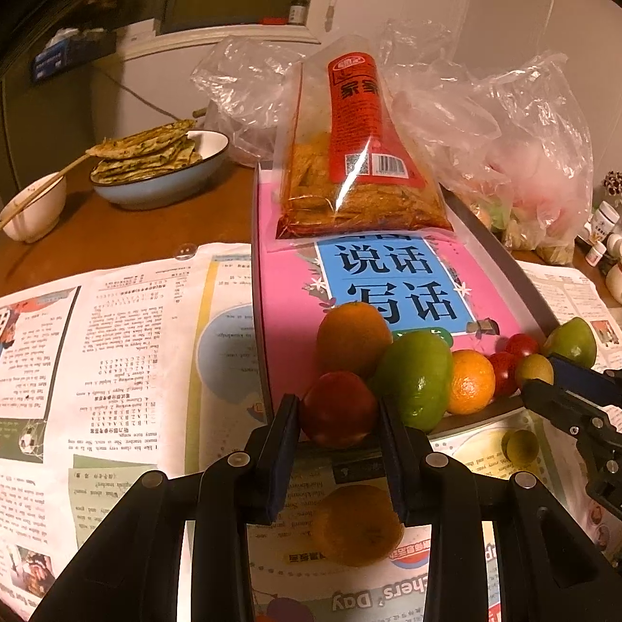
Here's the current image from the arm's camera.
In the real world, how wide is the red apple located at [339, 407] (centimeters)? Approximately 3.0 cm.
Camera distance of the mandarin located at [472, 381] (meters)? It's 0.149 m away.
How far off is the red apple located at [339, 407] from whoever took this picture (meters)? 0.106 m from the camera.
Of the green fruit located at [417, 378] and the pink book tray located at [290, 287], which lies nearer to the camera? That would be the green fruit.
